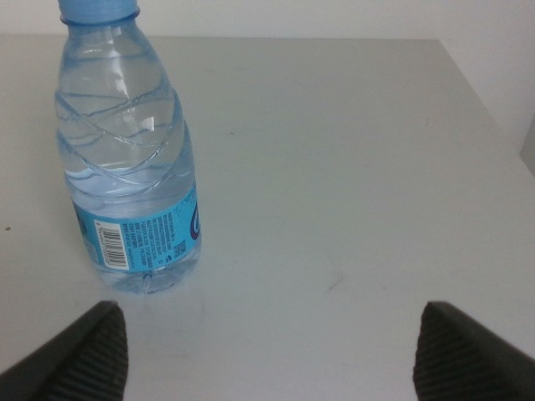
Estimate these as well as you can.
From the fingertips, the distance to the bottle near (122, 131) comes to 0.14 m.
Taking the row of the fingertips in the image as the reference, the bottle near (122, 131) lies above it.
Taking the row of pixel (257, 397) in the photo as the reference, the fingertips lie above it.
